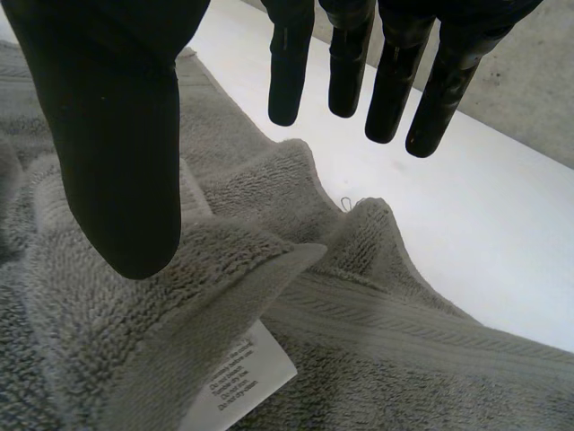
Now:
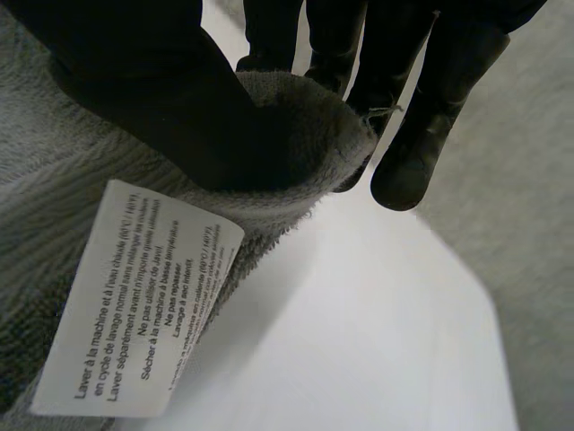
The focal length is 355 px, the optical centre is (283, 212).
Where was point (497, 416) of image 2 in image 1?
out of view
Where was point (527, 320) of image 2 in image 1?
out of view
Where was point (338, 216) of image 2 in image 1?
[558, 217]
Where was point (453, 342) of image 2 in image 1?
out of view
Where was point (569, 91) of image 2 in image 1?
out of view
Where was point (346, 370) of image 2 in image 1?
out of view
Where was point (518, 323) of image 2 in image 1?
out of view
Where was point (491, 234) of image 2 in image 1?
out of view
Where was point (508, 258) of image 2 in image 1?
out of view
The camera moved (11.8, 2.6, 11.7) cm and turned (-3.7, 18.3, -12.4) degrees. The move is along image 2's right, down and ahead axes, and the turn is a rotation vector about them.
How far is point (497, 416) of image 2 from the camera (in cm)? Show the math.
In image 1: out of view, so can't triangulate
Depth ≈ 34.3 cm
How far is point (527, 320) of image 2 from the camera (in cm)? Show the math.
In image 1: out of view, so can't triangulate
Depth ≈ 56.8 cm
